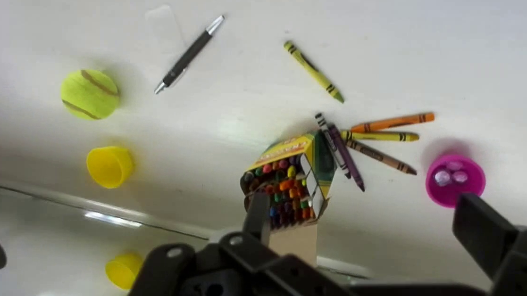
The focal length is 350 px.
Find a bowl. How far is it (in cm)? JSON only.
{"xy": [450, 193], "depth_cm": 38.8}
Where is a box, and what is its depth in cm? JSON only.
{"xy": [287, 150], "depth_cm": 36.8}
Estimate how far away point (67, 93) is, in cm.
41.6
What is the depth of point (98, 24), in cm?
43.7
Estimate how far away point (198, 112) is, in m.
0.455
